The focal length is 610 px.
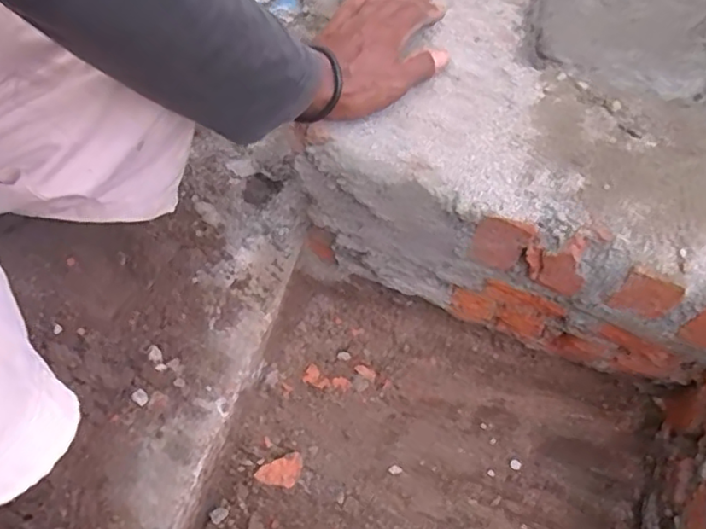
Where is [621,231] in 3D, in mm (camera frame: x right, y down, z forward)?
(195, -24, 444)

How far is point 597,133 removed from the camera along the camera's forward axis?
18.80 inches

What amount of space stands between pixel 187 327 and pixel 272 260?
0.113 m

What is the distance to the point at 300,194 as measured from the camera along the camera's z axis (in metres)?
0.650

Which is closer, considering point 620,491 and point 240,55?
point 240,55

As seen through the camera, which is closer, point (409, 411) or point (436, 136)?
point (436, 136)

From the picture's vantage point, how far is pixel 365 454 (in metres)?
0.667

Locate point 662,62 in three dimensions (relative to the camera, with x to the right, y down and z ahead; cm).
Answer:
(37.6, -24.5, 74.4)

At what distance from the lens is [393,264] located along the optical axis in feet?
1.941

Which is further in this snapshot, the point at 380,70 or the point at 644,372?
the point at 644,372

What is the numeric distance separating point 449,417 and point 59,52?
1.686ft

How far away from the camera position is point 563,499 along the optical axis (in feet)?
2.076

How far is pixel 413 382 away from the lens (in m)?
0.697

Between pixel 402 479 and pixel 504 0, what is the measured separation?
1.597 ft

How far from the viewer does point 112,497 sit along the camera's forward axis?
55.0 cm

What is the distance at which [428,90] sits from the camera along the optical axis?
1.657ft

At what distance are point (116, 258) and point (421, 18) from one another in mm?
361

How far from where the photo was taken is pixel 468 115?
493 mm

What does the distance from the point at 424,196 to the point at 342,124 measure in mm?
87

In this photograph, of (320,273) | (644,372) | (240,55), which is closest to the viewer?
(240,55)

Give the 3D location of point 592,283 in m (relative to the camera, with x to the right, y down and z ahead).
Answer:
(0.183, 0.015, 0.468)

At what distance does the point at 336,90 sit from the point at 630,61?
0.475 m

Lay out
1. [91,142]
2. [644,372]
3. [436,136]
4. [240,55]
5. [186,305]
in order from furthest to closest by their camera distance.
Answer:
1. [186,305]
2. [644,372]
3. [436,136]
4. [91,142]
5. [240,55]
